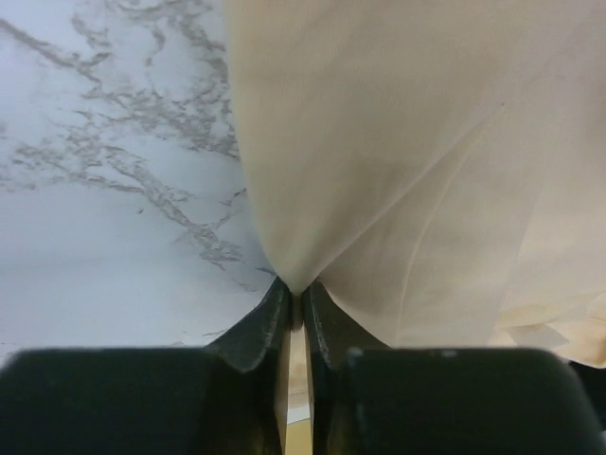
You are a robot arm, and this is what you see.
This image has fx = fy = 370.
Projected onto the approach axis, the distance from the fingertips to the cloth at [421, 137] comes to 0.012 m.
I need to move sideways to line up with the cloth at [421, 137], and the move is 0.038 m right.
